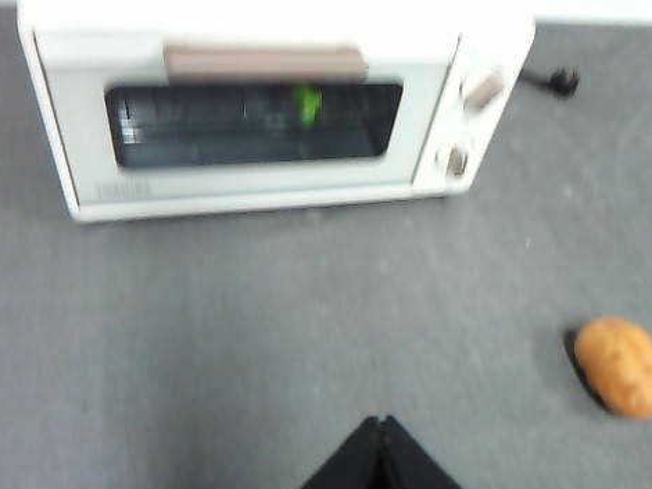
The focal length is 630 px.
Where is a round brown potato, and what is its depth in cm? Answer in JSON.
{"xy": [623, 361], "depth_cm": 50.7}
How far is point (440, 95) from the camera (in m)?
0.516
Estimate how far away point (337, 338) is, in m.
0.532
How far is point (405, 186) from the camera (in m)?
0.604
